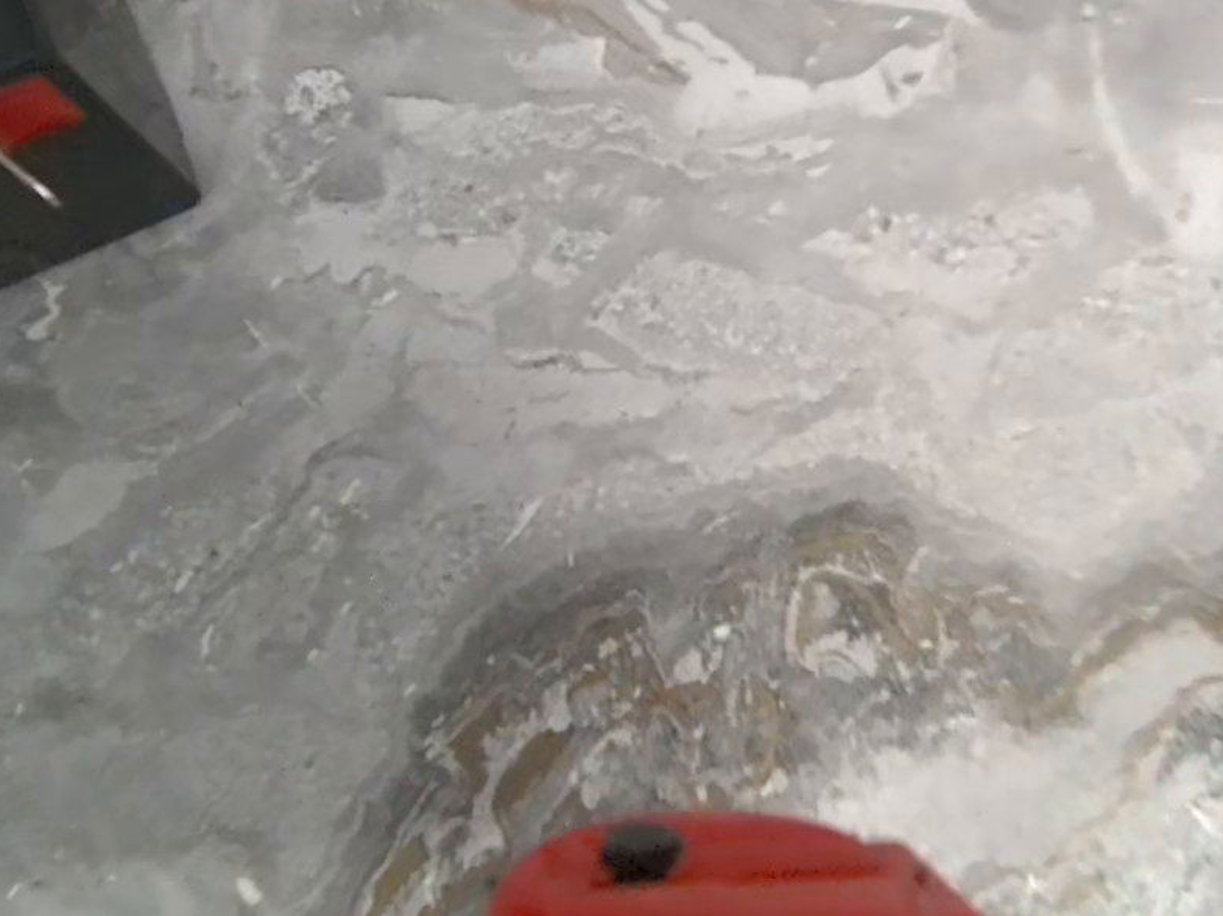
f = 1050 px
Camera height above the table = 15.8 cm.
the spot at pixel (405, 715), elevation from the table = 0.0 cm.
